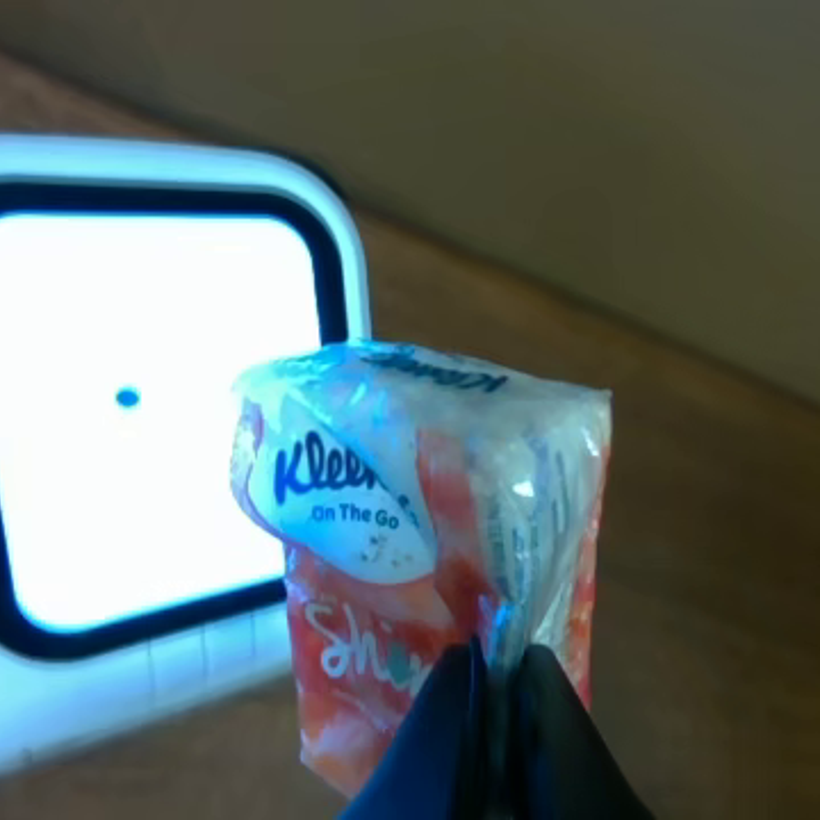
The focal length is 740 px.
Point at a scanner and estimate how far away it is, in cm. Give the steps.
Location: (119, 297)
Edges: (83, 138), (189, 707)
Span in pixels = √((189 − 83)² + (707 − 138)²) = 579 px
True span ≈ 11.0 cm
Depth = focal length × true span ÷ span in pixels = 740 × 11.0 ÷ 579 = 14.1 cm
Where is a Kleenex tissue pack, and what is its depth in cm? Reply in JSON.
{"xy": [427, 568], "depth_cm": 9.9}
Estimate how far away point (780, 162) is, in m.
0.227
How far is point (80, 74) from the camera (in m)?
0.222
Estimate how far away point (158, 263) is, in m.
0.135
